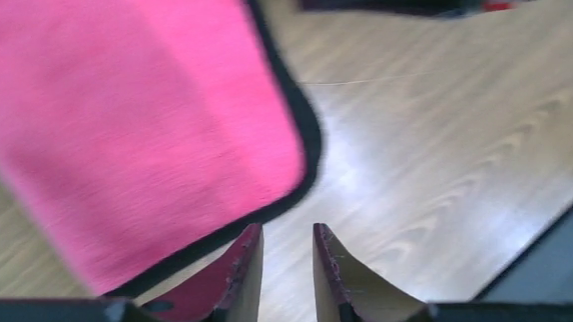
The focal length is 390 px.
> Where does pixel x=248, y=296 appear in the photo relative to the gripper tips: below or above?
Below
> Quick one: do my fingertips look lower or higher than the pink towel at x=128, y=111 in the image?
Lower
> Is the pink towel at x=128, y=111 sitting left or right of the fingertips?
Left
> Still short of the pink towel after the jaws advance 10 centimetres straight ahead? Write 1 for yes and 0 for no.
0
